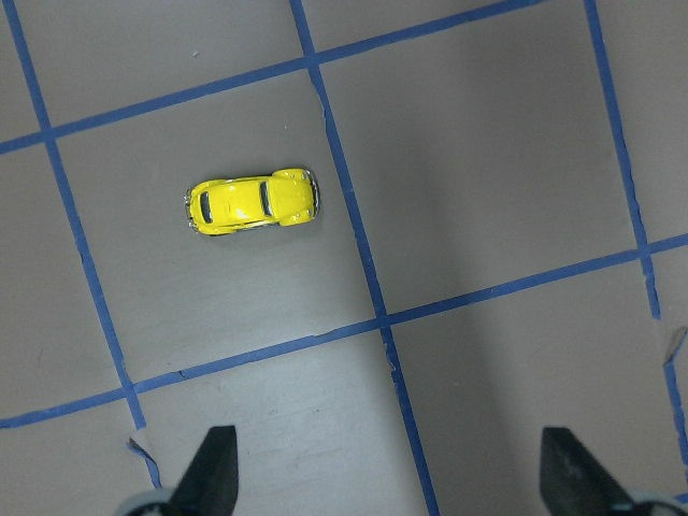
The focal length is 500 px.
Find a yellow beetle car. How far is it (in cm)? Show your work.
Location: (223, 206)
Edges: (187, 212), (319, 192)
Apparent size = √((319 − 187)² + (212 − 192)²) = 134 px
Physical size ≈ 10.5 cm
Depth = focal length × physical size ÷ apparent size = 500 × 10.5 ÷ 134 = 39.2 cm
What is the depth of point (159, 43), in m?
0.396
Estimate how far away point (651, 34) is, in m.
0.397
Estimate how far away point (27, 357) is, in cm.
41.4
